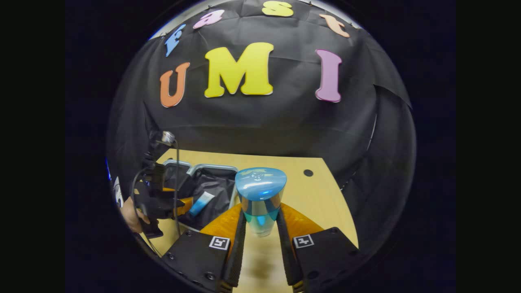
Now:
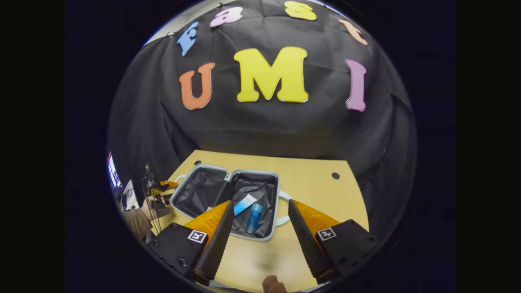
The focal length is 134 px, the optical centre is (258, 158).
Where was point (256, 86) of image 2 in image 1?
[222, 82]
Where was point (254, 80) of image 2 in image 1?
[220, 76]
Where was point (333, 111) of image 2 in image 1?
[300, 102]
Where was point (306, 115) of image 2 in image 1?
[270, 108]
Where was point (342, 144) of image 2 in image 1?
[314, 138]
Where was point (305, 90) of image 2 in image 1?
[269, 83]
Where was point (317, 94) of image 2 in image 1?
[282, 86]
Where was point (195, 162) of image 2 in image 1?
[167, 159]
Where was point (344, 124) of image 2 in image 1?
[315, 117]
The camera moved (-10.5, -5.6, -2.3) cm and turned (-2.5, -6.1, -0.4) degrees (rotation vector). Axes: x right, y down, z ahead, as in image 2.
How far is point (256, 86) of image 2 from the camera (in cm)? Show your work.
In image 1: (222, 82)
Lens distortion: too large to triangulate
Depth ≈ 58.0 cm
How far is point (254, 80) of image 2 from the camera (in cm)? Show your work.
In image 1: (220, 76)
Lens distortion: too large to triangulate
Depth ≈ 56.3 cm
